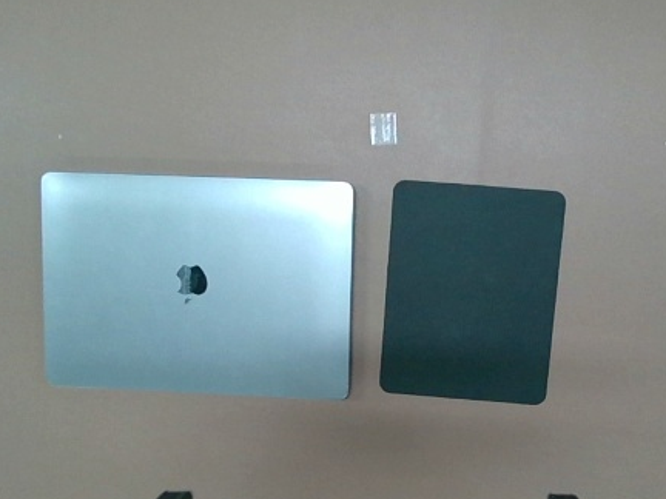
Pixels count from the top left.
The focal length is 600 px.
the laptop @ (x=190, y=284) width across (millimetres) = 209
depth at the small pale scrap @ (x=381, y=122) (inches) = 22.0
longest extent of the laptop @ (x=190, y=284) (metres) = 0.303
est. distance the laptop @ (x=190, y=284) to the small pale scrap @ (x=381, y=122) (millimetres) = 239
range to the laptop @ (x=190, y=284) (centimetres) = 57.3
